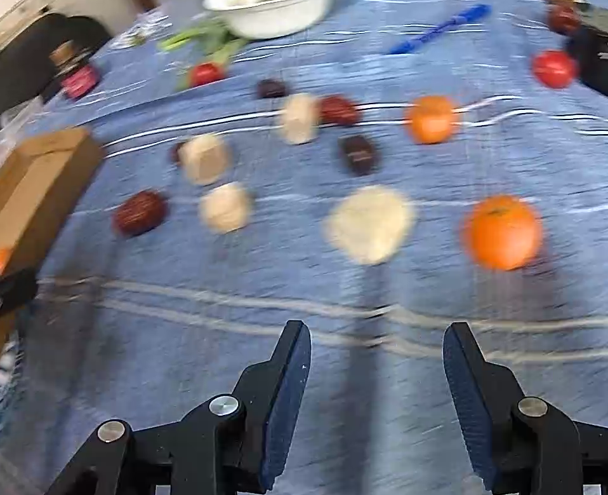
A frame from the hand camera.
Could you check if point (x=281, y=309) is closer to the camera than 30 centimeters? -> yes
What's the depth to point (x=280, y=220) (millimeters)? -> roughly 233 millimeters
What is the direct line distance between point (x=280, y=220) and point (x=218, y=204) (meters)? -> roughly 0.040 meters
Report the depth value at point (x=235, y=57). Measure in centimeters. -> roughly 38.5 centimeters
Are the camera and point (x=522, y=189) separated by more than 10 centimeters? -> yes
